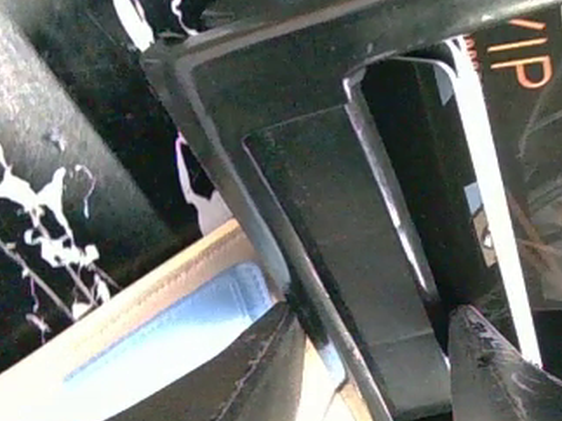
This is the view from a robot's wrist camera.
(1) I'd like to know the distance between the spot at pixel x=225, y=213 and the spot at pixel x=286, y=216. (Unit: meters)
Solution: 0.041 meters.
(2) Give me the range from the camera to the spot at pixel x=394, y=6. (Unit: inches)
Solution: 3.6 inches.
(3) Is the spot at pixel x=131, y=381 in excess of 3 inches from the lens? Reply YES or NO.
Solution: YES.
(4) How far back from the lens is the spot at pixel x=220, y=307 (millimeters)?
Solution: 151 millimeters.
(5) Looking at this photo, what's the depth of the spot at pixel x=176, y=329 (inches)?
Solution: 5.7 inches.
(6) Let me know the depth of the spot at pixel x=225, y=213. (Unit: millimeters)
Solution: 155 millimeters.
